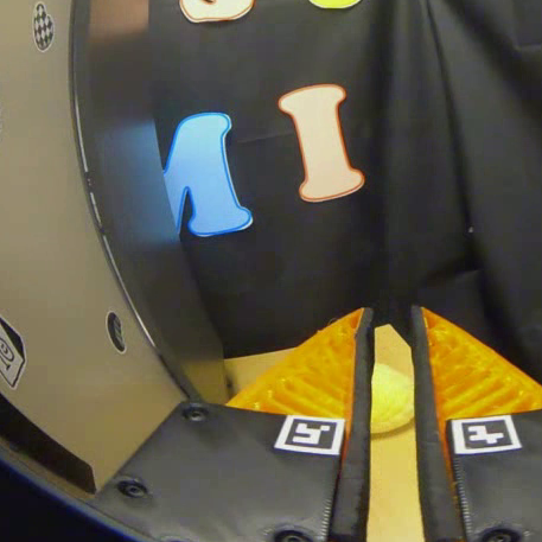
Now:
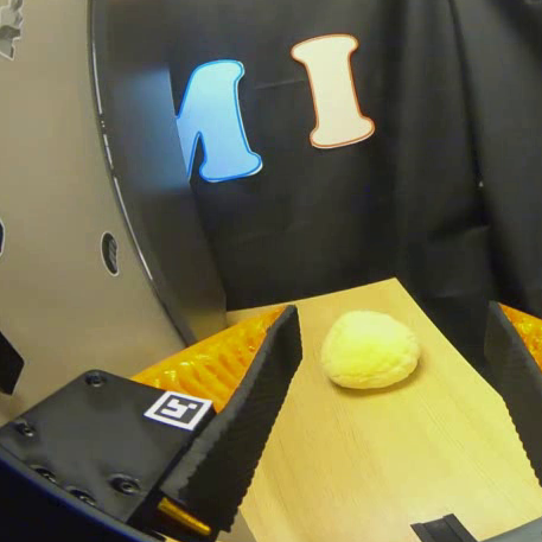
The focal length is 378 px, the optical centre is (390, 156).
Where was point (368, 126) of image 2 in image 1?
[357, 178]
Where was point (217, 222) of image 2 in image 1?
[209, 274]
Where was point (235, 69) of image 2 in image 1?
[221, 122]
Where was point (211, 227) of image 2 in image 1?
[203, 279]
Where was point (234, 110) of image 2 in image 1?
[221, 165]
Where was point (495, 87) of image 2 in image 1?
[483, 134]
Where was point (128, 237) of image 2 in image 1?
[128, 308]
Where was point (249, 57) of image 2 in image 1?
[236, 109]
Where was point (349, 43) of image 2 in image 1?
[336, 93]
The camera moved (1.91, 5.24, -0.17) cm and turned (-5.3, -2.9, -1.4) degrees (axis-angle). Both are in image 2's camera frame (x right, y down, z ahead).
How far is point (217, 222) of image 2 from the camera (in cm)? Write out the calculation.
In image 1: (209, 274)
Lens distortion: too large to triangulate
Depth by eye ≈ 83.6 cm
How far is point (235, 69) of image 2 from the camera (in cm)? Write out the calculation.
In image 1: (221, 122)
Lens distortion: too large to triangulate
Depth by eye ≈ 81.5 cm
